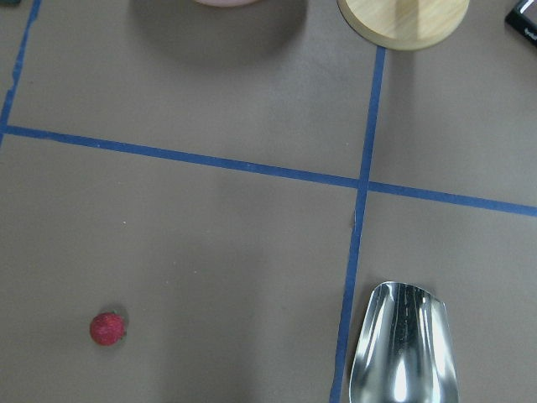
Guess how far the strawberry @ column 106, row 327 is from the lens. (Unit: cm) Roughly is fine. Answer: 37 centimeters
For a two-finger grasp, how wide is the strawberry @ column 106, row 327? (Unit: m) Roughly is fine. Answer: 0.03 meters
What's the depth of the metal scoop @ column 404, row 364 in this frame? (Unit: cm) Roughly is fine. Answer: 36 centimeters
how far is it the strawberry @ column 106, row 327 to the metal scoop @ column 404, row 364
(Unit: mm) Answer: 283 millimeters
